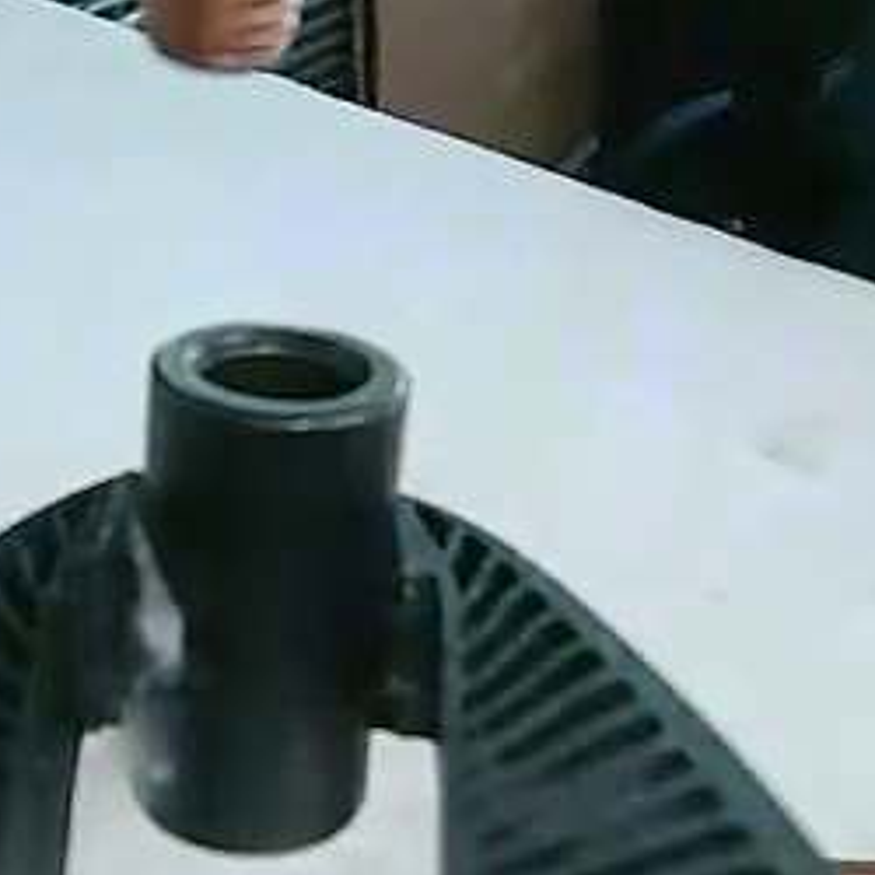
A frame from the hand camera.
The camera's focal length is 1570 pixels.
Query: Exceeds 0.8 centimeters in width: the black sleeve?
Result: yes
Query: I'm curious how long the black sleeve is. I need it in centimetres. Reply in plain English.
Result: The length of the black sleeve is about 4 centimeters.
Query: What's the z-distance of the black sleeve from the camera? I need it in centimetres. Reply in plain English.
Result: The distance from the camera to the black sleeve is 11 centimeters.
